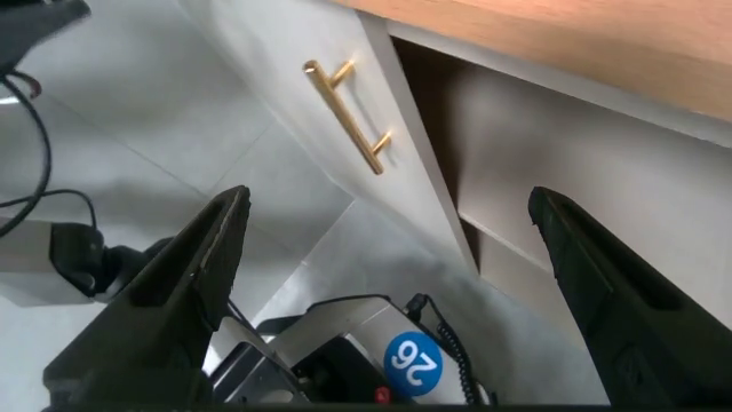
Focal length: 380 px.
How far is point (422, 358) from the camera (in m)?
0.642
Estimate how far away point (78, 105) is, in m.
0.540
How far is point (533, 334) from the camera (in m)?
0.800
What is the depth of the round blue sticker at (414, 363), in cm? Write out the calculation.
Real span: about 9.9 cm
Opposite edges: (386, 370), (440, 357)
Span in pixels = sqrt((440 - 386)^2 + (370 - 357)^2) = 56 px
Depth = focal length * real span / span in pixels = 380 * 9.9 / 56 = 67.2 cm
